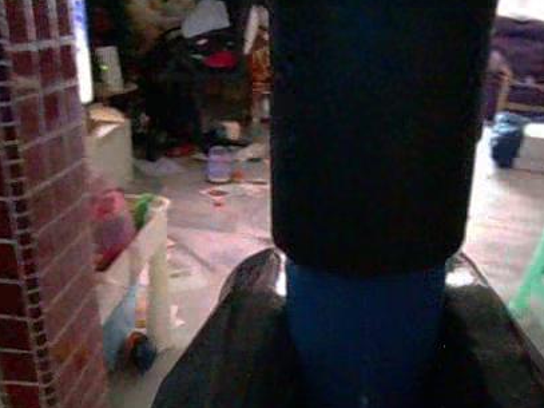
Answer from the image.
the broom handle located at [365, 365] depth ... 6.5 centimetres.
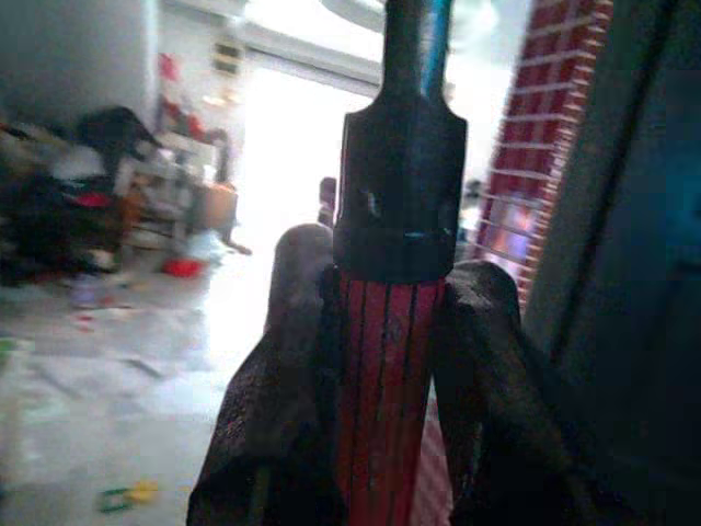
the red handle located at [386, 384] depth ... 8.5 centimetres.
